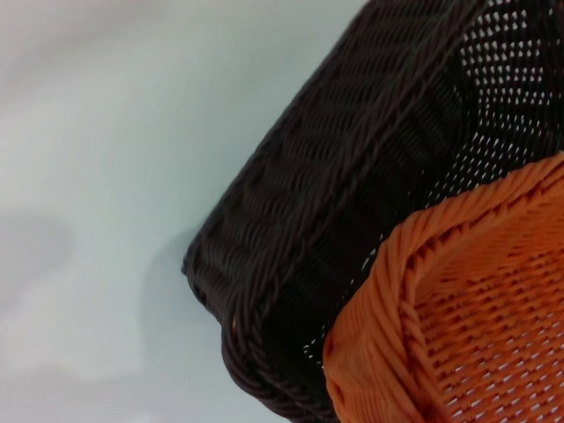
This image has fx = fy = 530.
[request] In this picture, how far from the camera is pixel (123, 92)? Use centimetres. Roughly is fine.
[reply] Approximately 27 cm.
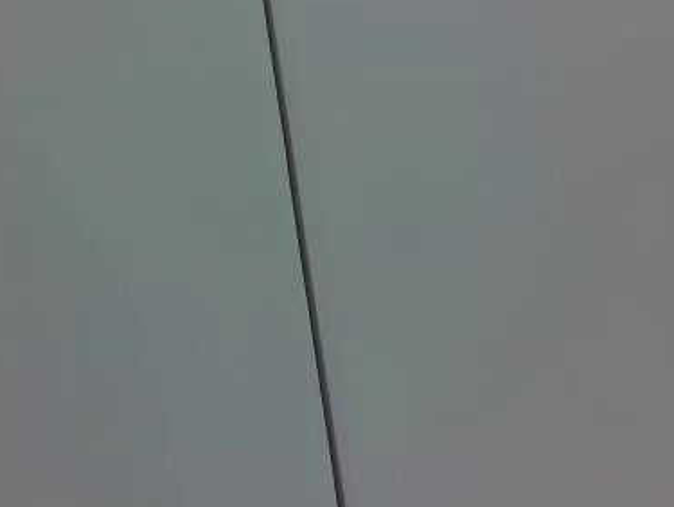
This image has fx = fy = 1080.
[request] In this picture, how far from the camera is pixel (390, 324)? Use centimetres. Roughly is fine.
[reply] Approximately 45 cm.
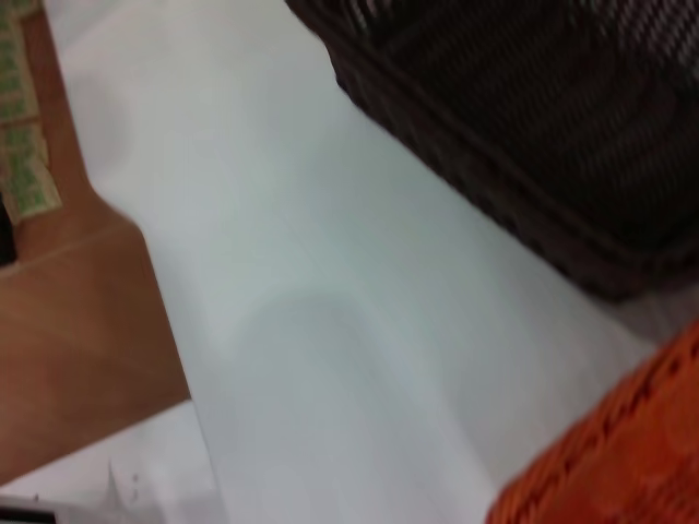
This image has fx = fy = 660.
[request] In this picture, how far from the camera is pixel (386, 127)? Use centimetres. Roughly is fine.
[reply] Approximately 43 cm.
